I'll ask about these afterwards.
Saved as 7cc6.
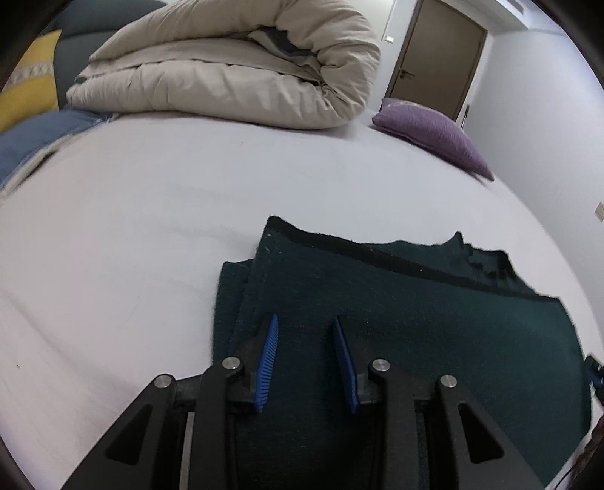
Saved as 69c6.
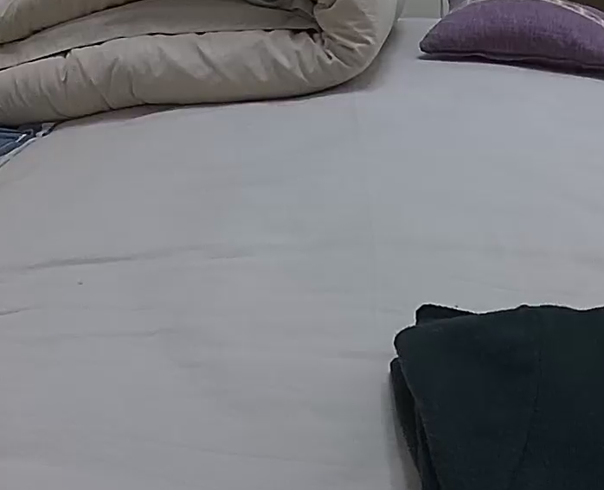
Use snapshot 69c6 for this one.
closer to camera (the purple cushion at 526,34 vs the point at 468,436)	point at 468,436
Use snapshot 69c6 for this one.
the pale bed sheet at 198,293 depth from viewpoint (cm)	38.9
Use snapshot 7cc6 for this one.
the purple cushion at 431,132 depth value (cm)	51.9
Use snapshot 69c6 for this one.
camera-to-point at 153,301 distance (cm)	38.8
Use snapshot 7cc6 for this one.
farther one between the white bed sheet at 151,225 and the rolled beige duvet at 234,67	rolled beige duvet
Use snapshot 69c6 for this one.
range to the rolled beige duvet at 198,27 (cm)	80.6
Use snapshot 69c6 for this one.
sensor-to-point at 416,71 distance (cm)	88.5
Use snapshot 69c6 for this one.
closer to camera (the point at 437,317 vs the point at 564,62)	point at 437,317
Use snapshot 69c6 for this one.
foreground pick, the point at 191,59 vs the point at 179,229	point at 179,229
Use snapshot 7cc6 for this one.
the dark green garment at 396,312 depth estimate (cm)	13.1
